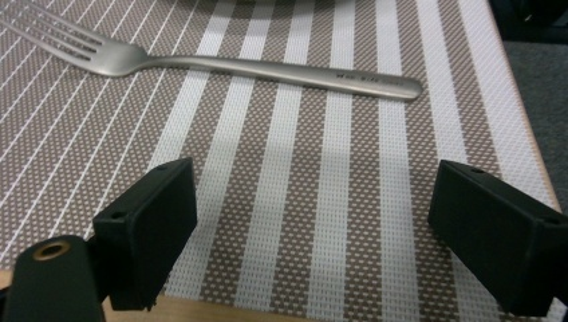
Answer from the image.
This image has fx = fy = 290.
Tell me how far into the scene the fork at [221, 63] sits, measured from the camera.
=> 13.8 cm
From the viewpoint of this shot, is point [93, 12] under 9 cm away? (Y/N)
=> N
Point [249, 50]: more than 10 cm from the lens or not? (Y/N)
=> Y
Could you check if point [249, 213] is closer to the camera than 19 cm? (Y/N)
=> Y
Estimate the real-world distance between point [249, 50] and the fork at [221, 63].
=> 1.9 cm
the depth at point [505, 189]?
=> 6.8 cm
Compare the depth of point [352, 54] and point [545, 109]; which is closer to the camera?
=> Point [352, 54]
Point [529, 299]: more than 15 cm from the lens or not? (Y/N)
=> N
